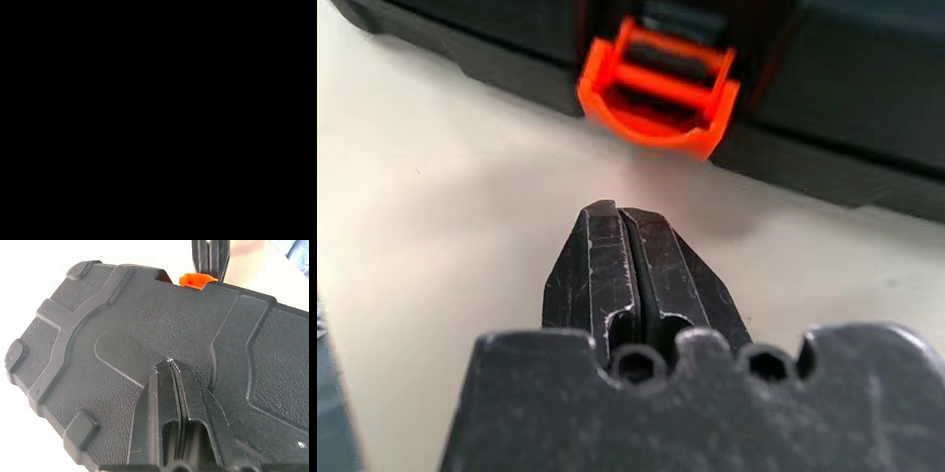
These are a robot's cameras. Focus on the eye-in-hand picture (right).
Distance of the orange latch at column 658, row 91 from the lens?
around 8.8 cm

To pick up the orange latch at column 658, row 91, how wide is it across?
around 3.0 cm

